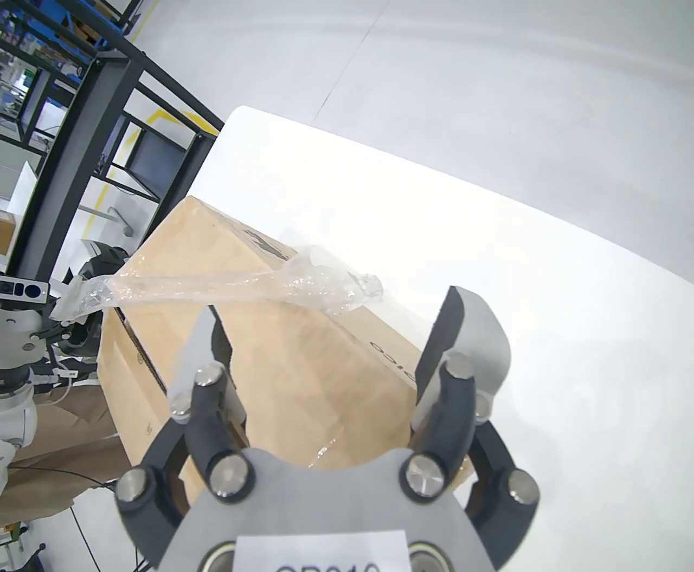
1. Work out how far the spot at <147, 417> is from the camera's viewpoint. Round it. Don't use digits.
eight inches
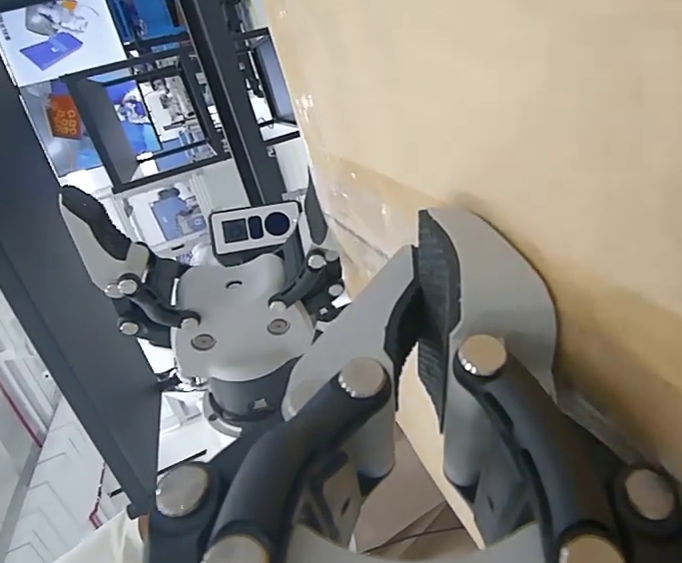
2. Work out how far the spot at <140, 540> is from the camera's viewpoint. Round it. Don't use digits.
thirty-three inches
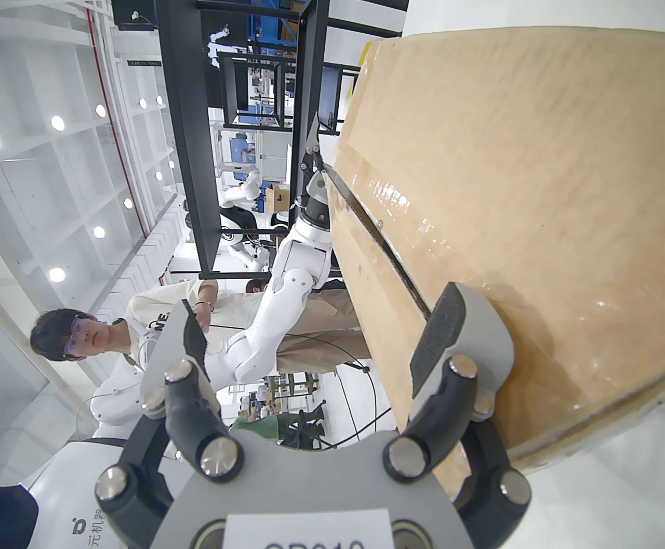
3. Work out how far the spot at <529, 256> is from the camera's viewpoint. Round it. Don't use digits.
three inches
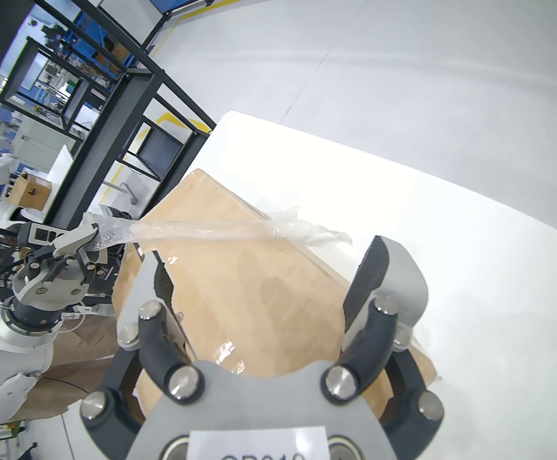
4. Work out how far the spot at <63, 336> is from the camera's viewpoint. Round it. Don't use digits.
twenty-four inches
